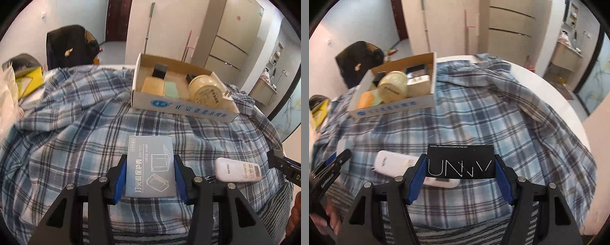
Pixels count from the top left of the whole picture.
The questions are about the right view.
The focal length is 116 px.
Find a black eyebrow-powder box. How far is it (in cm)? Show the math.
Pixel: (460, 162)
Edge pixels: (460, 179), (461, 144)
Size in pixels = √((461 − 460)² + (179 − 144)²) = 35 px
Actual size ≈ 3.2 cm
Depth = focal length × actual size / size in pixels = 116 × 3.2 / 35 = 10.6 cm
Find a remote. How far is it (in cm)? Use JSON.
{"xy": [392, 162], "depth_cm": 15.4}
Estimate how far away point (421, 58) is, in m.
0.292
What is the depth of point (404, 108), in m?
0.221
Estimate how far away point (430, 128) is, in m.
0.207
